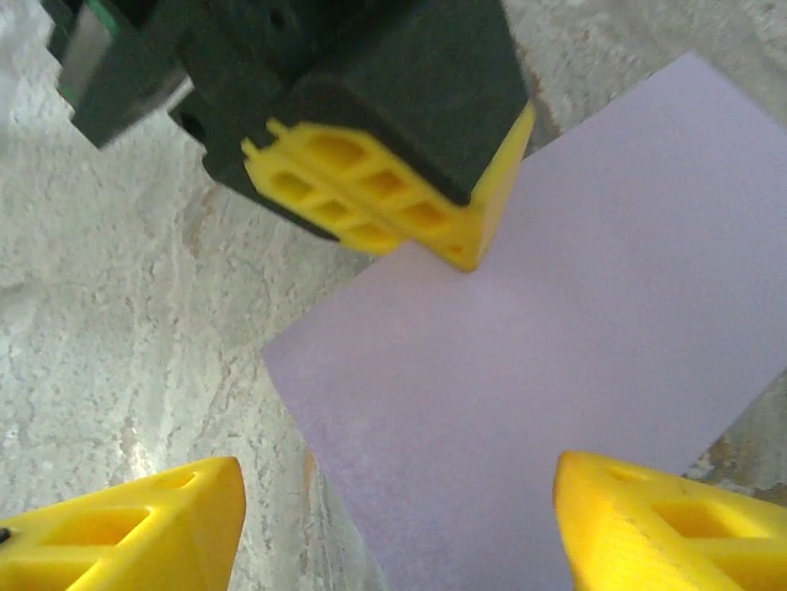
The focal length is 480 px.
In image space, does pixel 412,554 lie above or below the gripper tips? Below
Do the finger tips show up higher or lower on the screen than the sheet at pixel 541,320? Lower
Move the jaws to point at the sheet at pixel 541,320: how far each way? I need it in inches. Right 1.5 inches; up 0.4 inches
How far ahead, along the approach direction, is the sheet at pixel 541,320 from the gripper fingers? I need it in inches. Approximately 1.7 inches
